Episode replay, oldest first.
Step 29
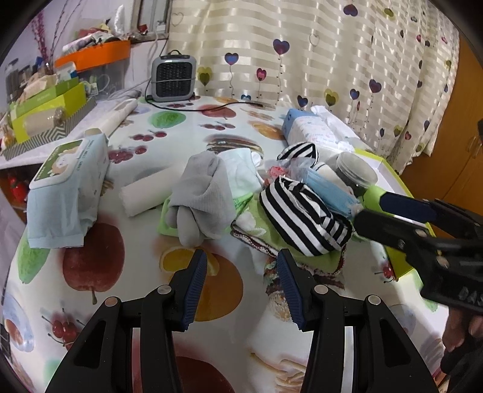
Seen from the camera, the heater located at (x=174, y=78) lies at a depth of 37.5 cm.
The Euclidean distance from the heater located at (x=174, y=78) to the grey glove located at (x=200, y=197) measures 42.4 cm.
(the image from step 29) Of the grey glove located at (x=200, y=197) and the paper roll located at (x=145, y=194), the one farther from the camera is the paper roll.
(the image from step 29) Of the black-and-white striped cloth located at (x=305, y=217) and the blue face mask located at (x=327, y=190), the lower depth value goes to the black-and-white striped cloth.
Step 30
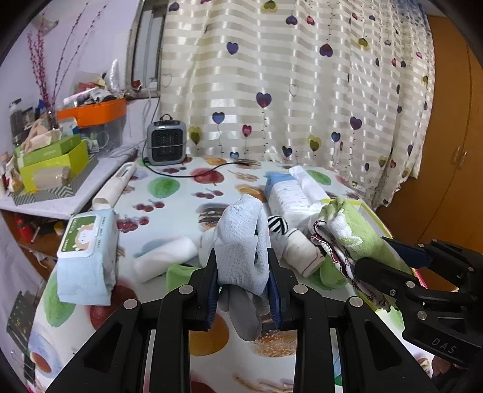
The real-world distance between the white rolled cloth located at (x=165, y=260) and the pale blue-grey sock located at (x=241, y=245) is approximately 18.7 cm.
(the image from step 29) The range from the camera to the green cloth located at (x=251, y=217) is 16.4 cm.
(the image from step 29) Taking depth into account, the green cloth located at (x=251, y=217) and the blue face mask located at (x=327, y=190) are 8.1 cm apart.
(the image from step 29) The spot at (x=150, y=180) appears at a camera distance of 18.7 cm.
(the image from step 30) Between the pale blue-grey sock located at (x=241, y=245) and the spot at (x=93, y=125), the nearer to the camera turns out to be the pale blue-grey sock located at (x=241, y=245).
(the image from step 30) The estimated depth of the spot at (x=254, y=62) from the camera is 53.2 cm.
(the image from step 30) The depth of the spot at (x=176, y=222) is 33.3 cm.
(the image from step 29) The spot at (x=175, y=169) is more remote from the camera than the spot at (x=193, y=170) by 5.7 cm.
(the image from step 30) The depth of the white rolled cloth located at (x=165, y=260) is 24.1 cm.
